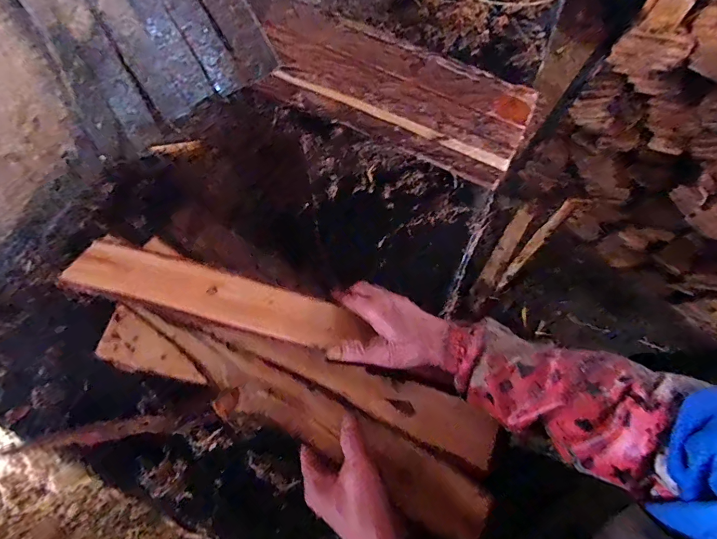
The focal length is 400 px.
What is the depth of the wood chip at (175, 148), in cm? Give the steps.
Opposite edges: (150, 152), (202, 145)
Actual size ~ 7.5 cm
Size in pixels = sqrt((202 - 150)**2 + (152 - 145)**2) = 52 px
Distance from the camera = focal length * actual size / size in pixels = 400 * 7.5 / 52 = 57.7 cm
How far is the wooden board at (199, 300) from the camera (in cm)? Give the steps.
Opposite edges: (74, 260), (374, 335)
Actual size ~ 33.9 cm
Size in pixels = sqrt((374 - 74)**2 + (335 - 260)**2) = 309 px
Distance from the camera = focal length * actual size / size in pixels = 400 * 33.9 / 309 = 43.9 cm
